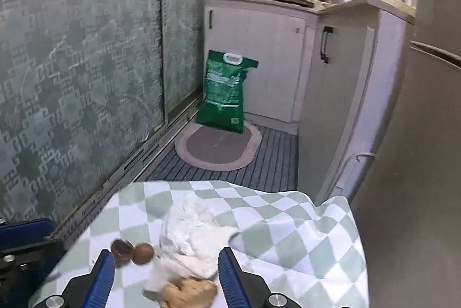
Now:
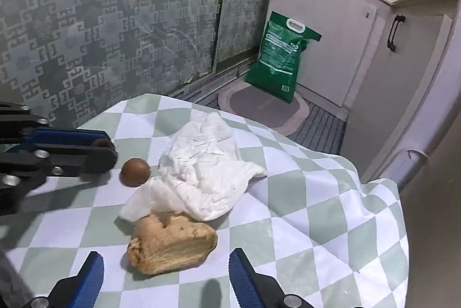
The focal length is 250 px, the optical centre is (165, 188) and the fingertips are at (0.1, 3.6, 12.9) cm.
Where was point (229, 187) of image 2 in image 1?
[216, 249]
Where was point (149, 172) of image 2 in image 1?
[153, 251]
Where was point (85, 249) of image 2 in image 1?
out of view
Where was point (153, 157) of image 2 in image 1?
[153, 239]
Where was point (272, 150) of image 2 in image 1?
[239, 210]
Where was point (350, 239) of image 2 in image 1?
[311, 258]
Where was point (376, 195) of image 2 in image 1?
[327, 216]
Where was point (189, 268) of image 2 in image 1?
out of view
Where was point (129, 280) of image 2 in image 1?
out of view
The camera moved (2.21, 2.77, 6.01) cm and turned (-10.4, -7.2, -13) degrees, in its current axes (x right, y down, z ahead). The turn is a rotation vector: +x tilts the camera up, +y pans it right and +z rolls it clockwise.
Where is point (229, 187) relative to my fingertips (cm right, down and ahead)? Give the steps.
Match in image 1: (216, 249)
Lens distortion: too large to triangulate
Estimated depth ≈ 14.9 cm
Right of the camera = (x - centre x) · depth / focal length = (229 - 165) · 14.9 / 250 = 3.8 cm
Down from the camera = (y - centre y) · depth / focal length = (187 - 188) · 14.9 / 250 = -0.1 cm
Offset = (right, down, depth) - fingertips = (3.8, -0.1, 14.9) - (0.1, 3.6, 12.9) = (3.7, -3.7, 2.0) cm
Between the fingers? no
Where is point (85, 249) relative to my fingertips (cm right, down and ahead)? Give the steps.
Match in image 1: out of view, so can't triangulate
Estimated depth ≈ 13.2 cm
Right of the camera ≈ -4.5 cm
Down from the camera ≈ 3.4 cm
Offset = (right, down, depth) - fingertips = (-4.5, 3.4, 13.2) - (0.1, 3.6, 12.9) = (-4.6, -0.2, 0.3) cm
Between the fingers? maybe
